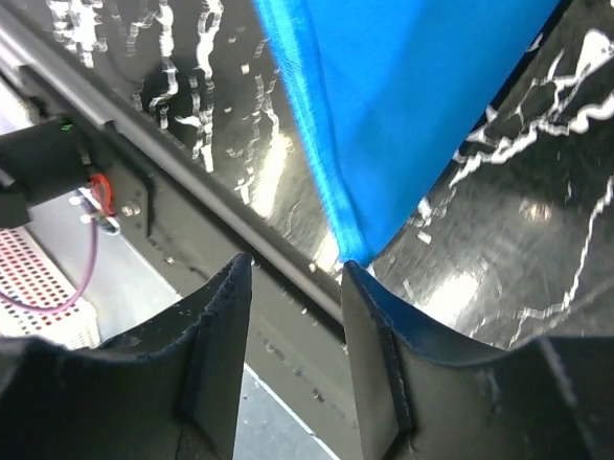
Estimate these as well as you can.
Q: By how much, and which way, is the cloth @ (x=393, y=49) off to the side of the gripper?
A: right by 3.7 centimeters
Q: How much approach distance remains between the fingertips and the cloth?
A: 5.8 centimeters
